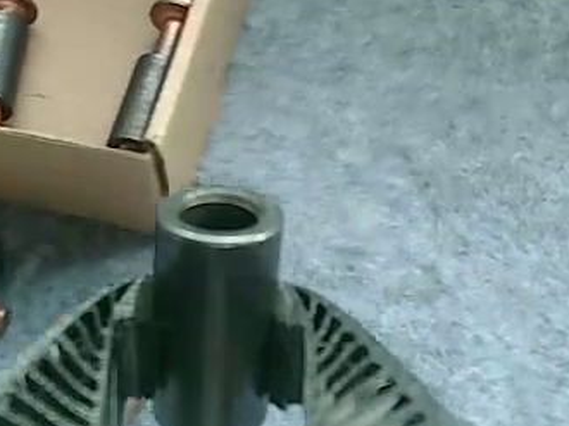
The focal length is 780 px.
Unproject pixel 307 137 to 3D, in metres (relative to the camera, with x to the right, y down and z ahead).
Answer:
(0.008, -0.026, 0.262)

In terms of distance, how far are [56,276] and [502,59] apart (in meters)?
0.172

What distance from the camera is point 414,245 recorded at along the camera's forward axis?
245 millimetres

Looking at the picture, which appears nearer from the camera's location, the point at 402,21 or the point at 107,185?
the point at 107,185

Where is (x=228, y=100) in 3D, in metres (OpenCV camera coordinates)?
(-0.019, -0.039, 0.267)

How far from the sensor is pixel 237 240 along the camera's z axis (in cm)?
10.3

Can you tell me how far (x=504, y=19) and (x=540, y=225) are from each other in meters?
0.085

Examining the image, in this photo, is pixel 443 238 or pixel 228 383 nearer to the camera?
pixel 228 383

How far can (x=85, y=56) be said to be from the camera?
273 mm

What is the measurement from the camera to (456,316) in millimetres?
235

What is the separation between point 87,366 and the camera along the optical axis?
9.9 centimetres

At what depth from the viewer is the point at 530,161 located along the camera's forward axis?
0.855 feet

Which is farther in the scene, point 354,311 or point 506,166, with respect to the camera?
point 506,166

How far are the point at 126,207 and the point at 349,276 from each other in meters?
0.070

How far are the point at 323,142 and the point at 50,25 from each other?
11.0cm

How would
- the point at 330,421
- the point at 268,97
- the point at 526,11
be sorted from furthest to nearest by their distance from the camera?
the point at 526,11 > the point at 268,97 > the point at 330,421

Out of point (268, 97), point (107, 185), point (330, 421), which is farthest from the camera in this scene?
point (268, 97)

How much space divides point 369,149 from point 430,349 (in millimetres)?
69

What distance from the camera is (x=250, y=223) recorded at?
0.112m

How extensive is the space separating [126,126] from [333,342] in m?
0.150

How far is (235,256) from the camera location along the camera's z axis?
103 millimetres

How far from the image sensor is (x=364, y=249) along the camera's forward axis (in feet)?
0.799

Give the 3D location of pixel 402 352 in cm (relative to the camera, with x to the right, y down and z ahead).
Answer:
(3.4, 4.0, 23.0)
